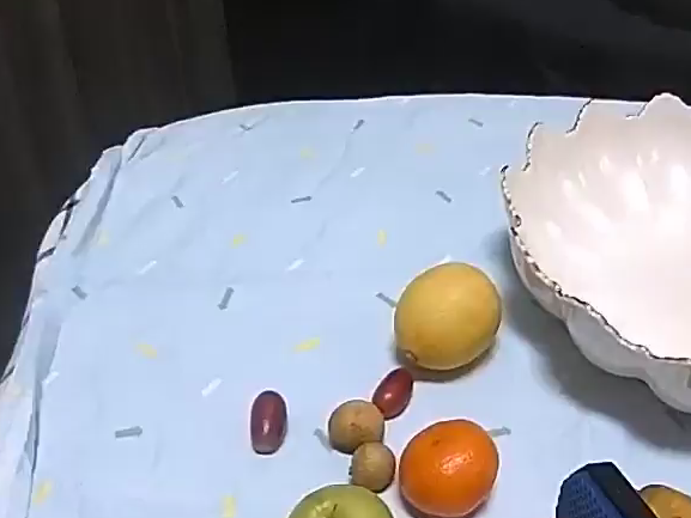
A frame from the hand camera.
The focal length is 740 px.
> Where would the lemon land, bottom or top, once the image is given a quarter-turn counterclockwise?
top
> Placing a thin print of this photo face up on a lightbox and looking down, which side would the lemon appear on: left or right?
right
